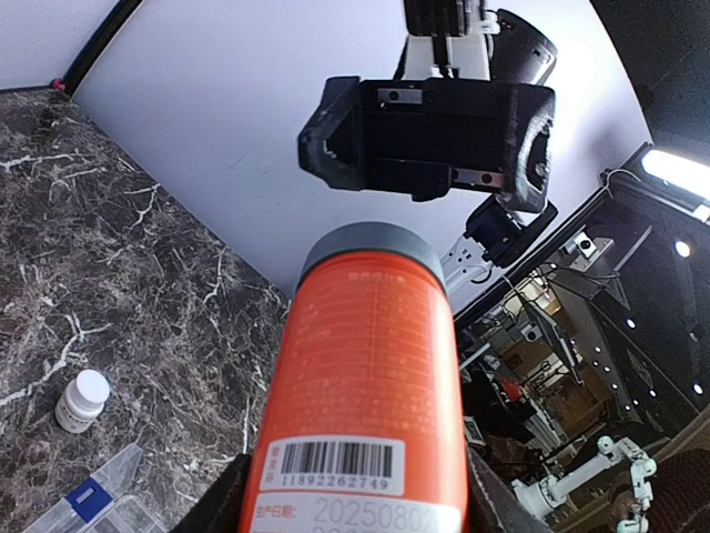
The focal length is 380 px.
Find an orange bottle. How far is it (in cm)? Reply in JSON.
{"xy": [361, 452], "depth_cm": 6.3}
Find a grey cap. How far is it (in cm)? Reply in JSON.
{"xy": [363, 235], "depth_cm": 11.5}
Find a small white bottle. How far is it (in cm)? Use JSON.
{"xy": [84, 396], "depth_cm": 22.1}
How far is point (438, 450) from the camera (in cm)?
6.7
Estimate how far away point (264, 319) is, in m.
0.626
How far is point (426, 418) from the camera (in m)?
0.071
